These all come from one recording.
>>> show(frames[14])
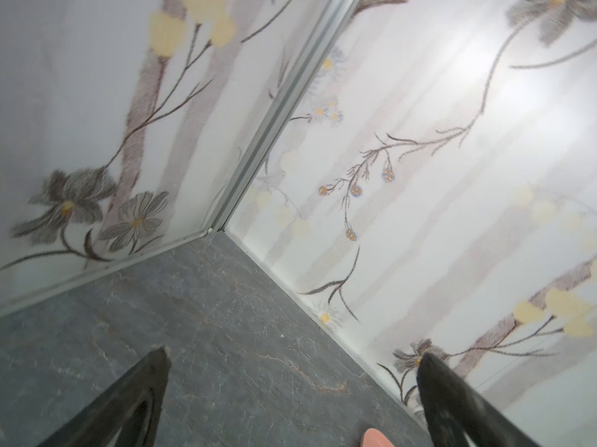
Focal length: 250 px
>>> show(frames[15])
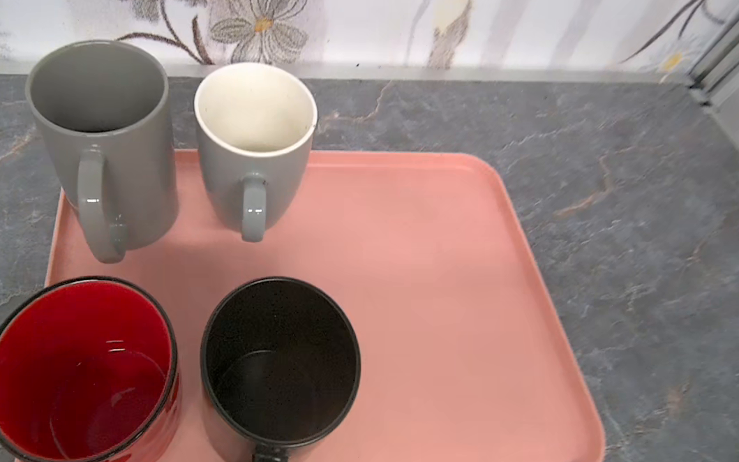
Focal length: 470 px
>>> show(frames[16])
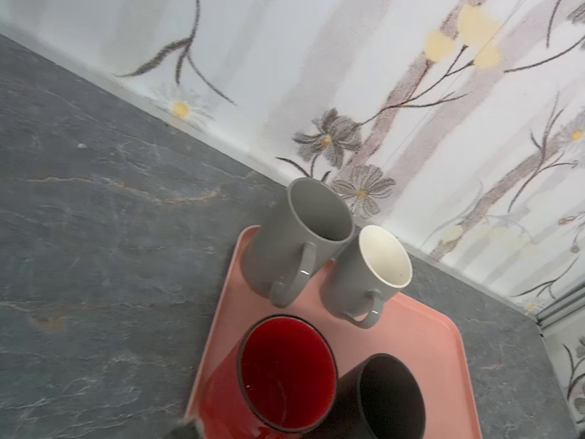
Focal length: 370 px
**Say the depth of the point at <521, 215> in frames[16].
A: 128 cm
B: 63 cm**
B: 63 cm

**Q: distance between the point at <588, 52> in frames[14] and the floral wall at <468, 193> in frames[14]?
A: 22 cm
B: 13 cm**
A: 22 cm

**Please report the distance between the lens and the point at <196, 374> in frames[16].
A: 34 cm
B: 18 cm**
A: 34 cm

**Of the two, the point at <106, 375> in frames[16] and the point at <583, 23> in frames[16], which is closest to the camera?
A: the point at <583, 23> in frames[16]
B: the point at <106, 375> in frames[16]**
B: the point at <106, 375> in frames[16]

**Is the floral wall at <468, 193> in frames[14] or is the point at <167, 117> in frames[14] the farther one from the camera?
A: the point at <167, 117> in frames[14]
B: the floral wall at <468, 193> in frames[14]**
B: the floral wall at <468, 193> in frames[14]

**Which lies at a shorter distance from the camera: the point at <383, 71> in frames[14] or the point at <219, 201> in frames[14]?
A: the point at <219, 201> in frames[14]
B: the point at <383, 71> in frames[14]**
B: the point at <383, 71> in frames[14]

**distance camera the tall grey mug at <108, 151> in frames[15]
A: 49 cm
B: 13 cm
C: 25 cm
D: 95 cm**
C: 25 cm

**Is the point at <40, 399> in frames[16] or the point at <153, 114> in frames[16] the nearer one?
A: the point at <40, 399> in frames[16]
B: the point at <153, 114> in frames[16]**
A: the point at <40, 399> in frames[16]

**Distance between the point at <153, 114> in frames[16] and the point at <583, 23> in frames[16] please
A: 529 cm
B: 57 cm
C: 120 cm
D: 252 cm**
B: 57 cm

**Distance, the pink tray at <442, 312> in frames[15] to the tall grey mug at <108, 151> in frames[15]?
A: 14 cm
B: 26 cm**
B: 26 cm

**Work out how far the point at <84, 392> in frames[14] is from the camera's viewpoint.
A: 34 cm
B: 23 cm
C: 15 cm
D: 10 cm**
B: 23 cm

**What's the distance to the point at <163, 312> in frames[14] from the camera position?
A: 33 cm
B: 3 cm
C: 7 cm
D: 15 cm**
A: 33 cm

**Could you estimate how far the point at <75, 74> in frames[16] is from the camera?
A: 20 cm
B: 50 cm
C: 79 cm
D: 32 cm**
B: 50 cm

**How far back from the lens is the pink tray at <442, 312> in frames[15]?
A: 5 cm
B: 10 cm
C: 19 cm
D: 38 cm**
D: 38 cm

